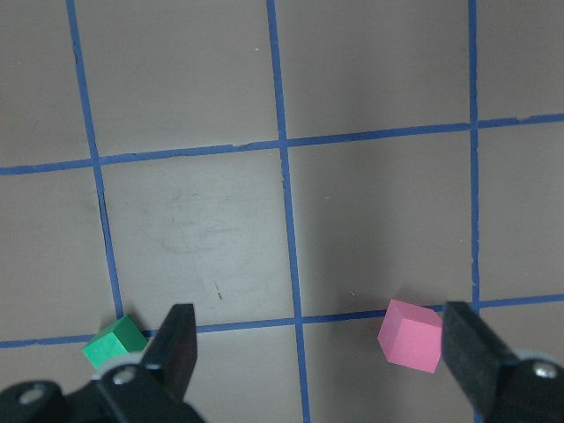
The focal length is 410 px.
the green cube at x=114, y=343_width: 1.7 in
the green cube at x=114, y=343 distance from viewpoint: 20.1 in
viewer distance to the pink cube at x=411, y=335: 19.3 in
